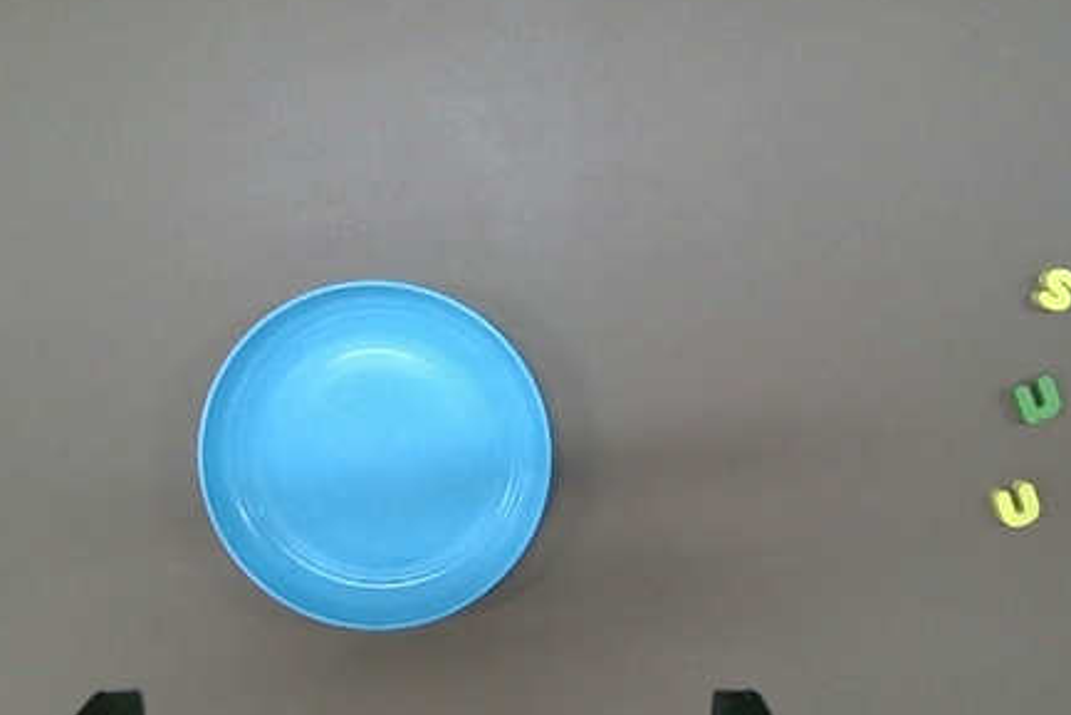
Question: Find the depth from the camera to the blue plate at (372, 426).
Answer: ~0.553 m

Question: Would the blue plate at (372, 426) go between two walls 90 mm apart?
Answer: no

